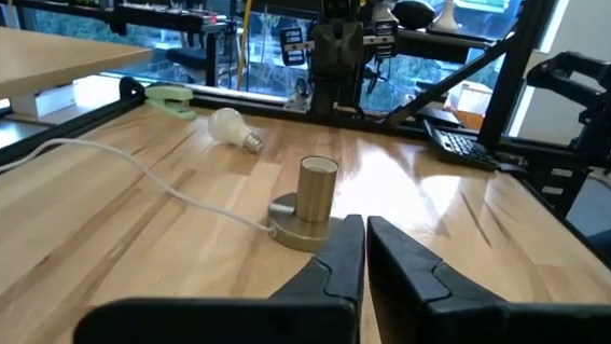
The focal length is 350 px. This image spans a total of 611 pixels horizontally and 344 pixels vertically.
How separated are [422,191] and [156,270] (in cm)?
37.3

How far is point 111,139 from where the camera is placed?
548mm

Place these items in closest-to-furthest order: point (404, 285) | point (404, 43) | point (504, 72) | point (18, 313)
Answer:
point (404, 285) < point (18, 313) < point (504, 72) < point (404, 43)

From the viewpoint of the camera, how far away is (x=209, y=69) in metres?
2.498

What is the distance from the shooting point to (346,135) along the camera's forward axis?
2.298 ft

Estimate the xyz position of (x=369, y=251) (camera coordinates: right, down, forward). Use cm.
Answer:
(1.7, 2.1, 9.0)

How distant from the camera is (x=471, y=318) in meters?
0.040

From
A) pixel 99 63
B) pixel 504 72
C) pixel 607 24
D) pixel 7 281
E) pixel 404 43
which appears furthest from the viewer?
pixel 607 24

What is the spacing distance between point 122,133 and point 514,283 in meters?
0.586

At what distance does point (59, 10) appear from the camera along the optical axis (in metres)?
1.997

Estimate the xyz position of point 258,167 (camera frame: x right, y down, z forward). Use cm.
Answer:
(-7.0, -0.6, 52.3)

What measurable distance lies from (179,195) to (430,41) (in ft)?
2.813

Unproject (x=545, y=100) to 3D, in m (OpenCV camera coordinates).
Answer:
(1.939, -0.574, 2.697)

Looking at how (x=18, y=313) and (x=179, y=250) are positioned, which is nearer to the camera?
(x=18, y=313)

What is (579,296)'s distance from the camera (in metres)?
0.340

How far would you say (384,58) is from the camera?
553 mm

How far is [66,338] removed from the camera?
0.245 meters

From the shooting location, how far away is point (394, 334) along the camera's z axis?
73mm

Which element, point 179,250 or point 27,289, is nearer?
point 27,289

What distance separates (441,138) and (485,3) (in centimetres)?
286.0

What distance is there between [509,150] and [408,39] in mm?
448

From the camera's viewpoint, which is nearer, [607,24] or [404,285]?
[404,285]

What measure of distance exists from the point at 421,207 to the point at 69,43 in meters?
0.920
